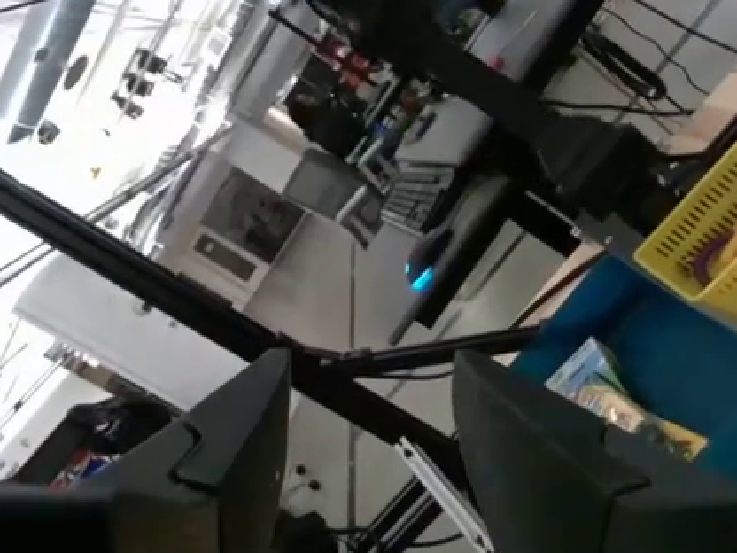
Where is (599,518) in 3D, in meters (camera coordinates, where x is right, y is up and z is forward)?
(0.024, -0.025, 0.062)

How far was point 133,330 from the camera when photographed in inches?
163.46

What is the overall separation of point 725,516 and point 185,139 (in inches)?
194.05

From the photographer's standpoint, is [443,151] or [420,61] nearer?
[420,61]

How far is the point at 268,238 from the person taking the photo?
4784mm

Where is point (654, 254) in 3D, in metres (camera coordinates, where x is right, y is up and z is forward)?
(0.277, 0.022, 0.583)

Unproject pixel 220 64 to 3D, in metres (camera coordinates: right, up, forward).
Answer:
(-1.220, 1.740, 4.608)

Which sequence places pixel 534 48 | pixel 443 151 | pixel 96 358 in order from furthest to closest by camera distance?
pixel 96 358
pixel 443 151
pixel 534 48

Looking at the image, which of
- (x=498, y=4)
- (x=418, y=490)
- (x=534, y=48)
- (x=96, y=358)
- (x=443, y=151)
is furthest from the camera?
(x=96, y=358)

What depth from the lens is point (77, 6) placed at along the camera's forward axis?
3206mm

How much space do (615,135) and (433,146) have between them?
0.70m

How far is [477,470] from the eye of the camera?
94 millimetres

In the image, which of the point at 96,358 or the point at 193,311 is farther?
the point at 96,358

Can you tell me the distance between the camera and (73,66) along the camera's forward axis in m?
3.47

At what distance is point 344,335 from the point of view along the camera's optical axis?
4789 millimetres

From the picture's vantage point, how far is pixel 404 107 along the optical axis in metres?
3.75

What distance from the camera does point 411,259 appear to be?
3.569ft

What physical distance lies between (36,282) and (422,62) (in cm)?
424.8

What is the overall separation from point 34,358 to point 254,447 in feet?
16.78

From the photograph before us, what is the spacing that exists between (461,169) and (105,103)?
3906mm

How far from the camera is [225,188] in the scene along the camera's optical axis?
4686mm

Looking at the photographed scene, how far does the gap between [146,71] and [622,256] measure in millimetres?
4548

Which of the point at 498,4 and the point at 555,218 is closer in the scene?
the point at 498,4
